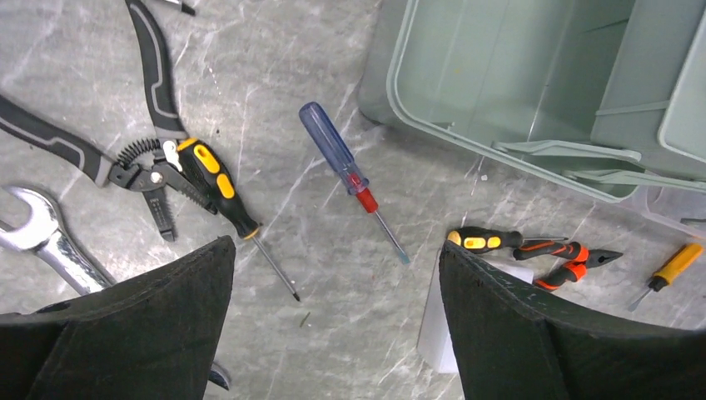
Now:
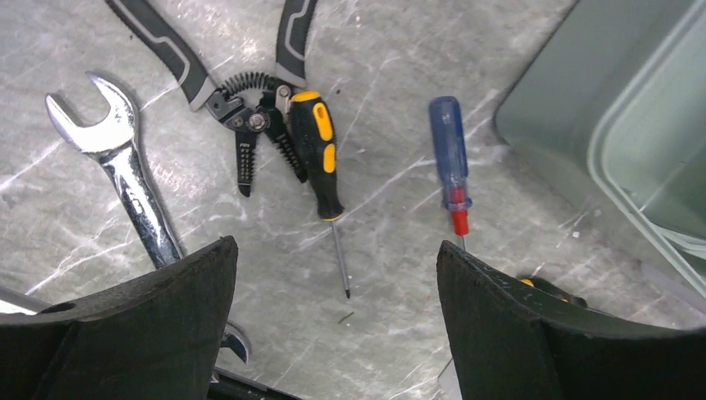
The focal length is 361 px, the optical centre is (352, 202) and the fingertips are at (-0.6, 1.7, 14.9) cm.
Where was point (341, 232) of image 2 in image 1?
[269, 246]
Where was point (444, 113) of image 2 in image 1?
[311, 118]
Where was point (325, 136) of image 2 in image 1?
[212, 169]
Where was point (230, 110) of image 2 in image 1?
[130, 176]
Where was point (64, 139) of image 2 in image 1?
[4, 247]
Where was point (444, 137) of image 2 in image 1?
[321, 137]
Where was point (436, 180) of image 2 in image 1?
[333, 173]
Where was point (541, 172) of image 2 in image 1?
[425, 137]
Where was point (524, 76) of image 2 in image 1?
[367, 64]
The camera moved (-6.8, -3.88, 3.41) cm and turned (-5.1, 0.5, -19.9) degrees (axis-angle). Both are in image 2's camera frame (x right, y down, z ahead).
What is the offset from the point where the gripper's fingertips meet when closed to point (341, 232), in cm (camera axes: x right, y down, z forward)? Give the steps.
Same point in image 1: (269, 246)
Lens distortion: small
Without the rotation = (269, 246) rotated by (5.1, -0.5, 19.9) degrees = (262, 183)
Shift in x = 262 − 341 = -79 px
Pixels from centre = 262 − 352 = -90 px
Depth = (focal length × move right − pixels from centre × move ahead) / shift = (361 × (-6.8) − (-90) × 3.41) / (-79) = (-2454.8 − (-306.9)) / (-79) = -2147.9 / (-79) = 27.2 cm
Right of the camera = (x − centre x) × depth / focal length = (341 − 352) × 27.2 / 361 = -0.8 cm
Down from the camera = (y − centre y) × depth / focal length = (232 − 202) × 27.2 / 361 = 2.3 cm
From the fingertips = (right, down, depth) − fingertips = (-0.8, 2.3, 27.2) − (-0.6, 1.7, 14.9) = (-0.2, 0.6, 12.3) cm
Between the fingers? no
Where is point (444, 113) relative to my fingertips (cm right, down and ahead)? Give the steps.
Same point in image 1: (311, 118)
Lens distortion: small
Without the rotation = (311, 118) rotated by (5.1, -0.5, 19.9) degrees = (344, 74)
Shift in x = 344 − 444 = -100 px
Pixels from centre = 344 − 352 = -8 px
Depth = (focal length × move right − pixels from centre × move ahead) / shift = (361 × (-6.8) − (-8) × 3.41) / (-100) = (-2454.8 − (-27.28)) / (-100) = -2427.52 / (-100) = 24.3 cm
Right of the camera = (x − centre x) × depth / focal length = (444 − 352) × 24.3 / 361 = 6.2 cm
Down from the camera = (y − centre y) × depth / focal length = (113 − 202) × 24.3 / 361 = -6.0 cm
From the fingertips = (right, down, depth) − fingertips = (6.2, -6.0, 24.3) − (-0.6, 1.7, 14.9) = (6.8, -7.7, 9.4) cm
Between the fingers? no
